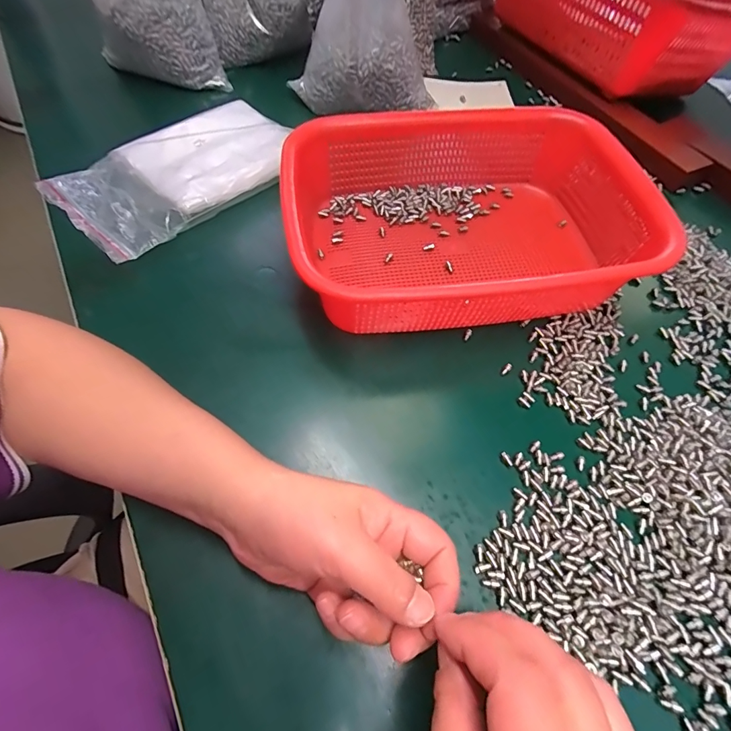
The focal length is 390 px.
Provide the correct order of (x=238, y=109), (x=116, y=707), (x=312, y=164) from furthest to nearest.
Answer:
(x=238, y=109) → (x=312, y=164) → (x=116, y=707)

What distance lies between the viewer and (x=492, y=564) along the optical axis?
0.775 ft

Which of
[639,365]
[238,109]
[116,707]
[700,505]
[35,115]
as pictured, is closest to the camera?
[116,707]

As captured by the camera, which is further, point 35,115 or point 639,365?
point 35,115

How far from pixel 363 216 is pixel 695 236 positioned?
1.044ft

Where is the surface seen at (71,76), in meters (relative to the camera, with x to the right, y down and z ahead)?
(-0.395, -0.387, 0.530)

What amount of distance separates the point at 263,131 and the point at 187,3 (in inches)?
6.84

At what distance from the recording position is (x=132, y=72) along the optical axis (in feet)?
1.74

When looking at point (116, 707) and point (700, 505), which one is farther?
point (700, 505)

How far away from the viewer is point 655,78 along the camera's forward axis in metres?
0.43

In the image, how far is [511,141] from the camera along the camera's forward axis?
370 mm

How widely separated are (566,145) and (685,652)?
1.263ft

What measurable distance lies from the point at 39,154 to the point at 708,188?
943 millimetres

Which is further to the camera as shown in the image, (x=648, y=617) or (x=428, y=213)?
(x=428, y=213)

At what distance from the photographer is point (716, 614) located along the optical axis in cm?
22.6

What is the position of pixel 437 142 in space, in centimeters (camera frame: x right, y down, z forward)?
(6.7, -20.8, 36.7)

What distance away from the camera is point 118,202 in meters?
0.38

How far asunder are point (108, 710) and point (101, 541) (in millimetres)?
282

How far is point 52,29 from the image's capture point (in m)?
0.46

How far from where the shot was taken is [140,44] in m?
0.47

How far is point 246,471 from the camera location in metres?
0.20

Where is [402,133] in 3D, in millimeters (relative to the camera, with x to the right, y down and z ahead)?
(34, -210, 357)

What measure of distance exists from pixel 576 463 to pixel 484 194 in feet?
0.90
